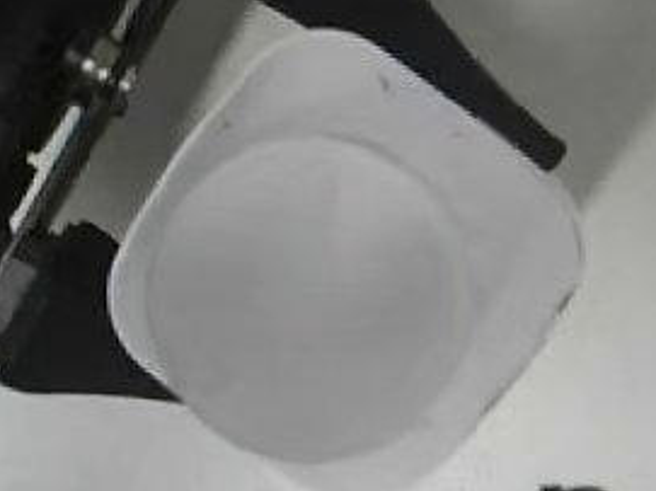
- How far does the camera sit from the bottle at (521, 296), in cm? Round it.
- The distance between the lens and the bottle at (521, 296) is 17 cm.
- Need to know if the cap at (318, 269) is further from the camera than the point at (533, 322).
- No.
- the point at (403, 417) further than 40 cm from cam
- No.
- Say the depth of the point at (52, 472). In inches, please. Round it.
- The range from the camera to the point at (52, 472) is 12 in.
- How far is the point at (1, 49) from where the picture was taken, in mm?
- The range from the camera to the point at (1, 49) is 176 mm.
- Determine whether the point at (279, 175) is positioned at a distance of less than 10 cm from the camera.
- No.
